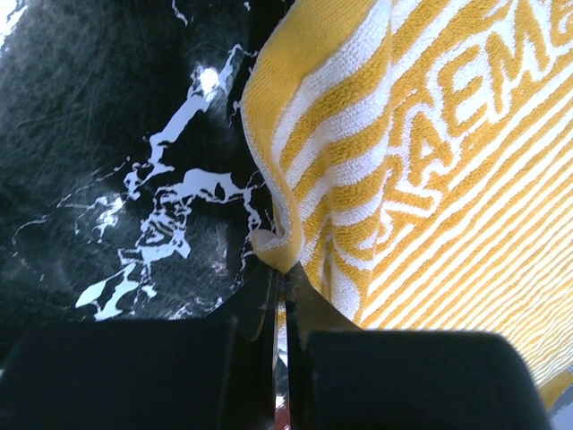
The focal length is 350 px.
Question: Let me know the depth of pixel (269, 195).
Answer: About 6 inches.

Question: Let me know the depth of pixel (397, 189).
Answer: About 7 inches.

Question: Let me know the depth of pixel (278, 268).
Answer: About 5 inches.

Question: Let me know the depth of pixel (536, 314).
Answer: About 12 inches.

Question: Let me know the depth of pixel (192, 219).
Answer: About 6 inches.

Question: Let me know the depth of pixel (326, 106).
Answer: About 4 inches.

